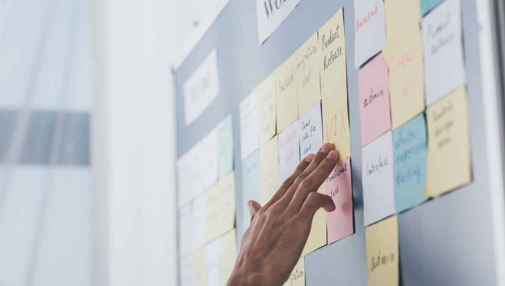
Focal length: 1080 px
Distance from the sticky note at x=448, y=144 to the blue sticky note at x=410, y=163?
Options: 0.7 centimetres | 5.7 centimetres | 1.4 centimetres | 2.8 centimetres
5.7 centimetres
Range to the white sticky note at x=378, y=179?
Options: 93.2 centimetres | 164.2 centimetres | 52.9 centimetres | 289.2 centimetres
93.2 centimetres
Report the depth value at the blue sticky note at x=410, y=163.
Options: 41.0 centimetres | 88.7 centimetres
88.7 centimetres
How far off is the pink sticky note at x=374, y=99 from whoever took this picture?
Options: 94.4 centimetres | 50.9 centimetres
94.4 centimetres
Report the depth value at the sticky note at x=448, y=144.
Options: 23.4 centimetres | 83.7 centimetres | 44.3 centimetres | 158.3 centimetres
83.7 centimetres
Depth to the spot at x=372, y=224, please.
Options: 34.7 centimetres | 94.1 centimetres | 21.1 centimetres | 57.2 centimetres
94.1 centimetres
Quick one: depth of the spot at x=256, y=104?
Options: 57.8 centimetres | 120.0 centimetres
120.0 centimetres
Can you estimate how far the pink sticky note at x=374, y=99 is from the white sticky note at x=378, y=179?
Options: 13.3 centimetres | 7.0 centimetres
7.0 centimetres
